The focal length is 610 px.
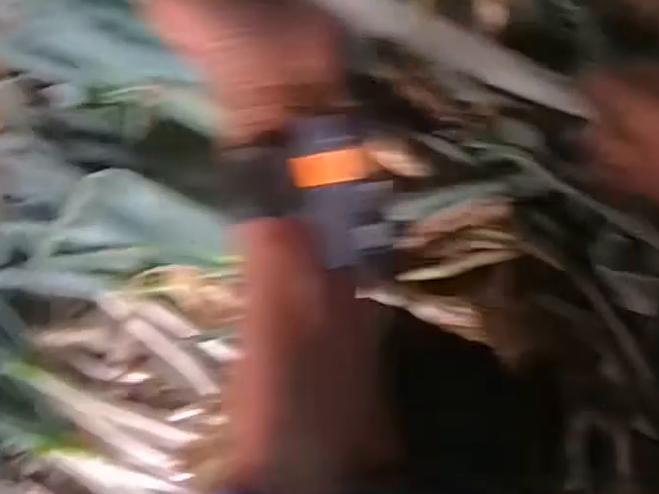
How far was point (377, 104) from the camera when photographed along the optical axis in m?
0.76

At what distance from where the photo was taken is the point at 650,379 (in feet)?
2.07

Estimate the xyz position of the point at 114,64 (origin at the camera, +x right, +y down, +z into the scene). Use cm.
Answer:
(-31.1, -26.5, 80.8)

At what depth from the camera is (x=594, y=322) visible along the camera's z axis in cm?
66.2

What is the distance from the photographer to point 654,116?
285 millimetres

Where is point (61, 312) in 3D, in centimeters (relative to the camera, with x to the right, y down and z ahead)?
(-42.8, 10.6, 89.5)

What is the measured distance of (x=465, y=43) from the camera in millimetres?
322

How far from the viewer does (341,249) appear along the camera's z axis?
10.82 inches

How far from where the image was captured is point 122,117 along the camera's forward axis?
2.568 ft

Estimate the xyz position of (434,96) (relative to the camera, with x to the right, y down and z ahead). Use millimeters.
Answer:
(134, -191, 745)

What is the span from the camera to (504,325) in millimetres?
755

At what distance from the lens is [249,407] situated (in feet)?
0.98
